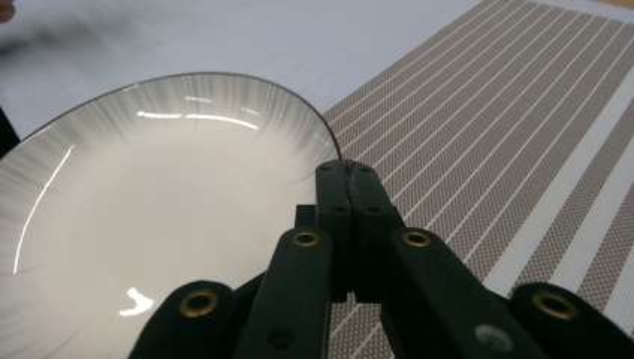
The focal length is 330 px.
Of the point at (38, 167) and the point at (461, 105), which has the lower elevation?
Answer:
The point at (461, 105).
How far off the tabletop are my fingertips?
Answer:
7.3 cm.
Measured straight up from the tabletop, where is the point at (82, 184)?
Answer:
1.9 cm.
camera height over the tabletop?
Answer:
16.6 cm.
